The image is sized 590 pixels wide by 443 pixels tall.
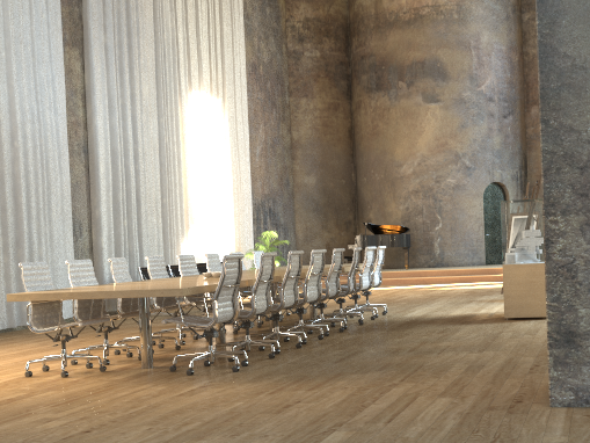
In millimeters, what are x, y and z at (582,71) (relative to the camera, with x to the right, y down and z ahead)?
(1751, -917, 6130)

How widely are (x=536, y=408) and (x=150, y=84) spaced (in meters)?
14.9

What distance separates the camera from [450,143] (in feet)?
90.4

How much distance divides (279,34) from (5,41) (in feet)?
45.5

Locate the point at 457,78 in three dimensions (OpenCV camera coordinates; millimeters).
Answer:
(4405, -3873, 27586)

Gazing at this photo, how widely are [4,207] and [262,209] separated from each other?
1177 cm

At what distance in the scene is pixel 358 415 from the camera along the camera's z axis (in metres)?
6.26

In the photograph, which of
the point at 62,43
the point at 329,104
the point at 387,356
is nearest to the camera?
the point at 387,356

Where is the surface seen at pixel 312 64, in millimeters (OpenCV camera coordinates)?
(527, -4423, 29288)

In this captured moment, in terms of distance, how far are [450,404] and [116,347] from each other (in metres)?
4.72

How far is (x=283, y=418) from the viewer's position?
6.34 meters

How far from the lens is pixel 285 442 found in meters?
5.54

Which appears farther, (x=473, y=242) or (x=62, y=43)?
(x=473, y=242)

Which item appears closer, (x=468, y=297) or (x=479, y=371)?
(x=479, y=371)

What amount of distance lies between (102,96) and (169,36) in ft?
10.9

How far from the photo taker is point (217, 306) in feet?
29.1

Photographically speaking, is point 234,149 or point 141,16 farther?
point 234,149

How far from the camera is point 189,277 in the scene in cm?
1177

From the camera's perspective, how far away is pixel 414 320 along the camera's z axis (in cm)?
1362

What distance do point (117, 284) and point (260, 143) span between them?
1637 cm

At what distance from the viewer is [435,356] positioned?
9.25 metres

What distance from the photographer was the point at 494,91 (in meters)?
27.8

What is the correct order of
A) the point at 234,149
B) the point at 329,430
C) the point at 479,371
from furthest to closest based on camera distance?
the point at 234,149
the point at 479,371
the point at 329,430
